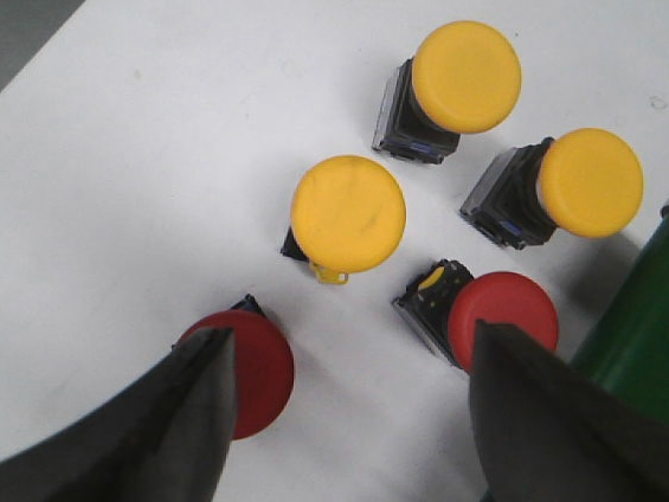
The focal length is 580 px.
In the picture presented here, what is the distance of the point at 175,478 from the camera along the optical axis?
3.42 inches

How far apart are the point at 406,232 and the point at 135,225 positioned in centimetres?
11.8

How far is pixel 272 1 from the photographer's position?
257 millimetres

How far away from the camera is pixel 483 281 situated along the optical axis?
7.65 inches

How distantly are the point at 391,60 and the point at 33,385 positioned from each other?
20.6 cm

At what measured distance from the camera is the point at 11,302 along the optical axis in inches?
9.48

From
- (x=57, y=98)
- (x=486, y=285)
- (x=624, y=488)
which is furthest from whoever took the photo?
(x=57, y=98)

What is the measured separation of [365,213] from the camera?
0.188 m

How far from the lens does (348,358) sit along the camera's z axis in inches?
10.31

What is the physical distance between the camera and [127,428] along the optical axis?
80mm

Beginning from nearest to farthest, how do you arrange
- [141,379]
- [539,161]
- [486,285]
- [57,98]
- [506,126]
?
[141,379] < [486,285] < [539,161] < [57,98] < [506,126]

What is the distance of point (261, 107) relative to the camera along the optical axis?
0.256 m

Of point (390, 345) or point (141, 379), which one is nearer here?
point (141, 379)

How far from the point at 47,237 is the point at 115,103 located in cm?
6.2

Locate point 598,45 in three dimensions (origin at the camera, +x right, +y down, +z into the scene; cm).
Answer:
(13.0, -10.1, 28.1)

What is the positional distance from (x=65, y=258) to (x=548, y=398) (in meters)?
0.213

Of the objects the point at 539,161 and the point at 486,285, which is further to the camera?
the point at 539,161

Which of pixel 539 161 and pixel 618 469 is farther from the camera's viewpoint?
pixel 539 161

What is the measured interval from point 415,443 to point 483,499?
0.190 ft

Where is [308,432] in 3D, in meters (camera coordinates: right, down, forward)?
(-0.011, 0.079, 0.259)

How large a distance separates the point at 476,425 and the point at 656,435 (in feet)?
0.154

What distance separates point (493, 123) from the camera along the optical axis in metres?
0.196

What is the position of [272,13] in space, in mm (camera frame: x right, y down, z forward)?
(-27, -106, 257)
